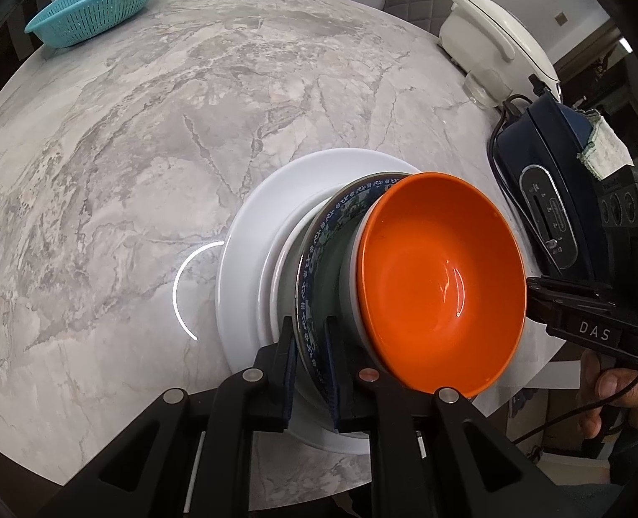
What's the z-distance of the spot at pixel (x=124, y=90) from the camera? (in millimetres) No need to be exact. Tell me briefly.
I'd say 156 mm.
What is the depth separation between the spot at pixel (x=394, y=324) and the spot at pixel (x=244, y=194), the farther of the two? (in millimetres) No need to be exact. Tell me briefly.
About 40 mm further away.
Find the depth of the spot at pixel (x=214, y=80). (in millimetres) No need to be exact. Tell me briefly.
About 189 mm from the camera.
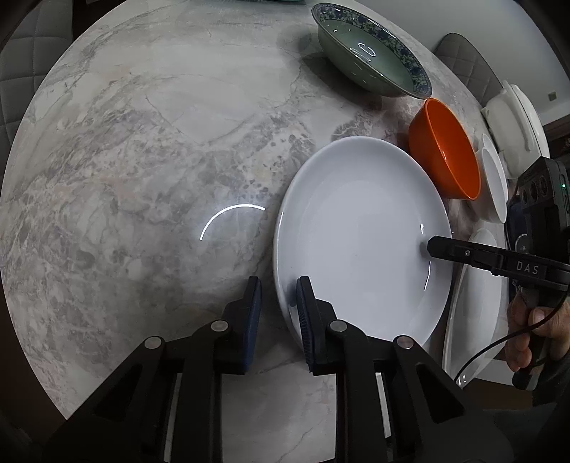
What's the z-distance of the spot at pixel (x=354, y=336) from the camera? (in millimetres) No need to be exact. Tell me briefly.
I'd say 69 mm.
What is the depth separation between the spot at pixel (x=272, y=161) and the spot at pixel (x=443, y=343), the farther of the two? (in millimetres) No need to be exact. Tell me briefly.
About 28 mm further away.
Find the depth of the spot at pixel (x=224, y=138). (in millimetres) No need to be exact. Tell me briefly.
About 136 mm from the camera.
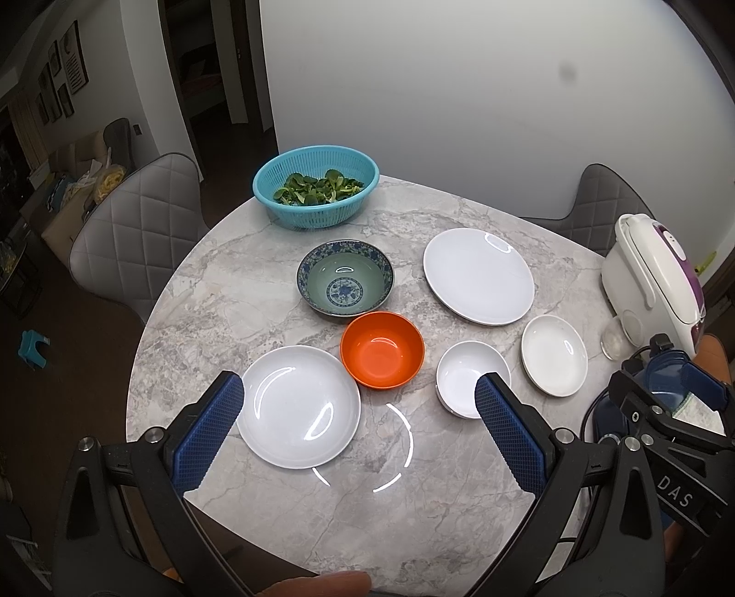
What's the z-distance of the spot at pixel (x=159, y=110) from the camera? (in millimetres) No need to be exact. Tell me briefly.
I'd say 1250 mm.
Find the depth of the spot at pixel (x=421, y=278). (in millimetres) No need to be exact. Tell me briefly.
About 493 mm from the camera.
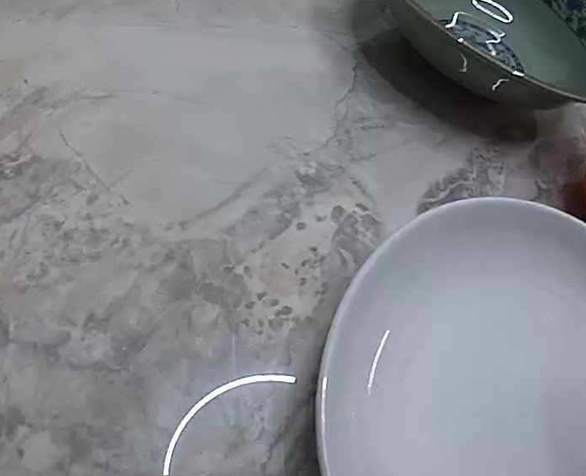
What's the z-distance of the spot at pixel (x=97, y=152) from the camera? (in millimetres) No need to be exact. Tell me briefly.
I'd say 197 mm.
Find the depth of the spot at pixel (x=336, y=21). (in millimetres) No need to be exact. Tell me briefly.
About 266 mm from the camera.
